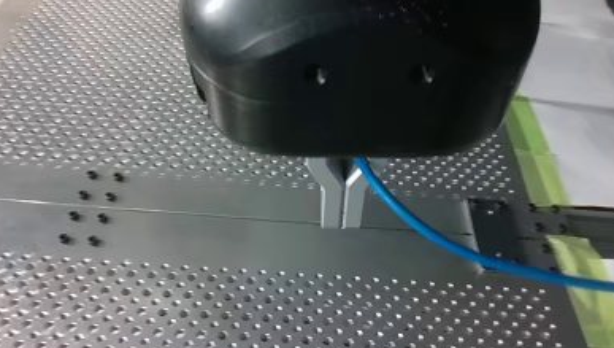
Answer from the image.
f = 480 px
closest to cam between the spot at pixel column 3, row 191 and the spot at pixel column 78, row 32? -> The spot at pixel column 3, row 191.
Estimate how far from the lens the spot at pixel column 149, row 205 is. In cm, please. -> 54.4 centimetres.
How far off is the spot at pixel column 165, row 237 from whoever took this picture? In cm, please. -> 51.8 centimetres.
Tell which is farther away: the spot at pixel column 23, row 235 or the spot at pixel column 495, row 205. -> The spot at pixel column 495, row 205.
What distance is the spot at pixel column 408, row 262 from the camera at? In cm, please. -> 52.3 centimetres.
